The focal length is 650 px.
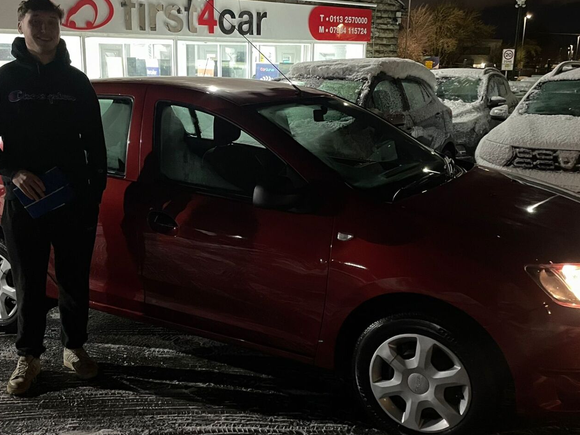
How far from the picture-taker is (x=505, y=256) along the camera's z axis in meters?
2.86

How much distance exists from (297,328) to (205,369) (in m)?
0.96

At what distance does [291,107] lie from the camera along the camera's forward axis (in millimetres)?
3855

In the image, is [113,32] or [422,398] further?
[113,32]

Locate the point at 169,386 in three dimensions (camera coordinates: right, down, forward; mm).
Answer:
(-705, 984, 3762)

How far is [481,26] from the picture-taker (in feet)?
194

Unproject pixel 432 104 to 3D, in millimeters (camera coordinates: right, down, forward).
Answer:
(2045, -1628, 9420)

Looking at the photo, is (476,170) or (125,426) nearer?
(125,426)

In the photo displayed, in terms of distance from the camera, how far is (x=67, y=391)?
12.1ft

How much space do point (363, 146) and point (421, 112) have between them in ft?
17.8

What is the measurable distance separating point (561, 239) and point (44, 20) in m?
2.79

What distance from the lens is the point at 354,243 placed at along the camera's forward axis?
307cm

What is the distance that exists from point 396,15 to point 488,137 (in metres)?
8.74

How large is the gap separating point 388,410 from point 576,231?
48.2 inches

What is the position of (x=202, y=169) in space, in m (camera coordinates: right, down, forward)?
(-0.48, -0.27, 3.56)

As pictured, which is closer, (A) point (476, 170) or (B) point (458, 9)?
(A) point (476, 170)

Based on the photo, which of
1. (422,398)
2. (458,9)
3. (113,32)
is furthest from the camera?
(458,9)

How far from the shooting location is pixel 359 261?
3.06 m

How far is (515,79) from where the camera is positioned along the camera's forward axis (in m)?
35.0

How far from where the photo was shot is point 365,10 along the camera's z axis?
14.3 meters

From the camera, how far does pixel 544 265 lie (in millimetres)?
2858

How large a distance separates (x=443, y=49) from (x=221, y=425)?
49039 mm

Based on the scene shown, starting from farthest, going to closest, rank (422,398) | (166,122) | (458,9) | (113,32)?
(458,9), (113,32), (166,122), (422,398)
